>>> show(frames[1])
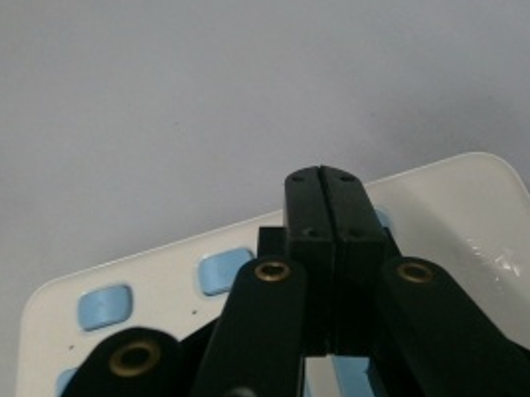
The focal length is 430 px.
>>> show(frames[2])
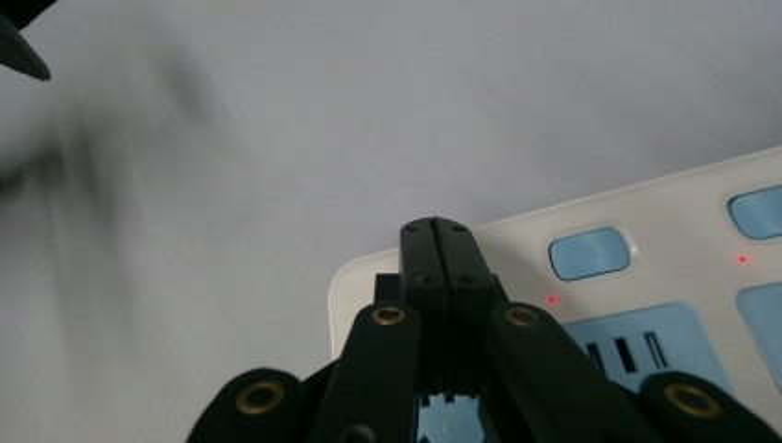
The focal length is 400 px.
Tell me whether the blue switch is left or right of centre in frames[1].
Left
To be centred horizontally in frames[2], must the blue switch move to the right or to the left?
Left
